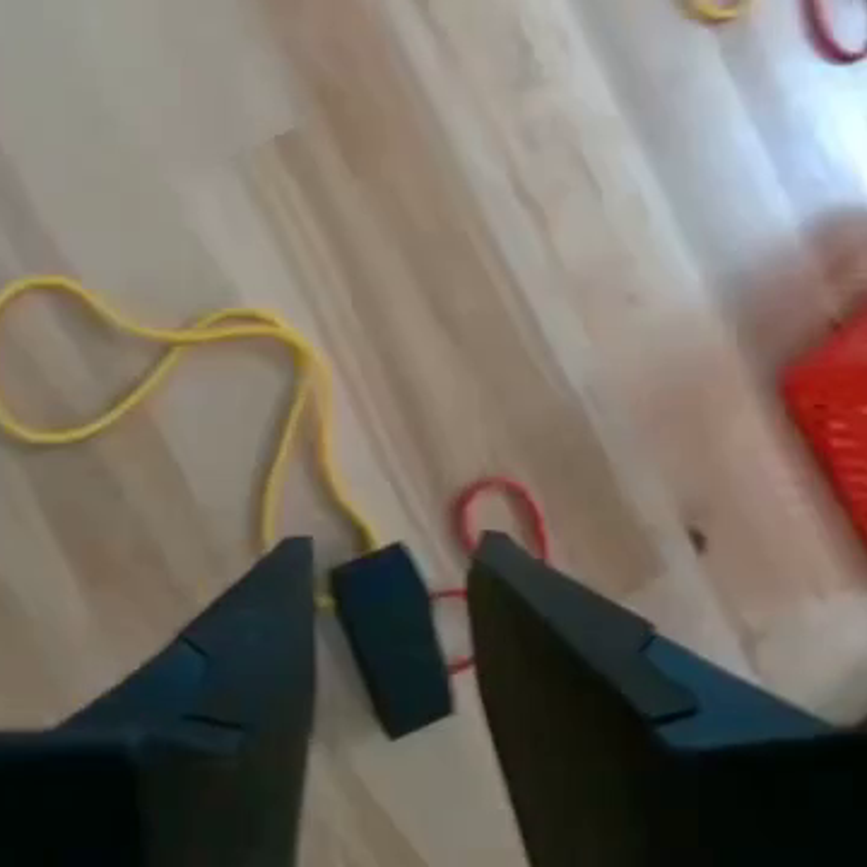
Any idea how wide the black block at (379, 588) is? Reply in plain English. Measured across, the black block at (379, 588) comes to 0.023m.
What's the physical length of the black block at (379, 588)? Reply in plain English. Physically, the black block at (379, 588) is about 0.049m in length.
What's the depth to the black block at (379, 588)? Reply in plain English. The distance from the camera to the black block at (379, 588) is 0.207m.
